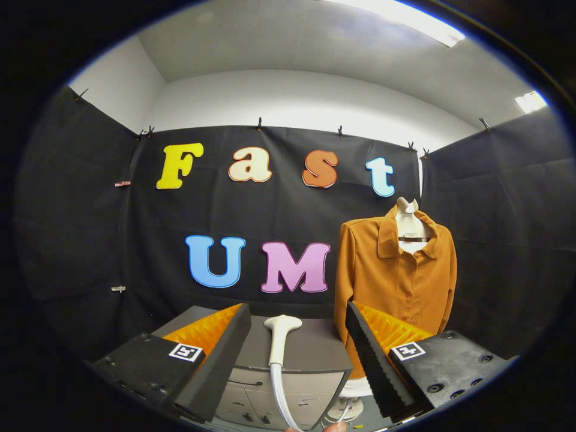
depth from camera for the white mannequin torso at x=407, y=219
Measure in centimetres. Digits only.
51.4

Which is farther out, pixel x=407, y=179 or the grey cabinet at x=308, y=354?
pixel x=407, y=179

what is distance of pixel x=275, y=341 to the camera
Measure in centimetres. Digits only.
41.3

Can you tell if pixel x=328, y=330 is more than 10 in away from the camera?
Yes

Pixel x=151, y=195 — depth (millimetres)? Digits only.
915

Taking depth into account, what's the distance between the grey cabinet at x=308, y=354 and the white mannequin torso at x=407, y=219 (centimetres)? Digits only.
52.4

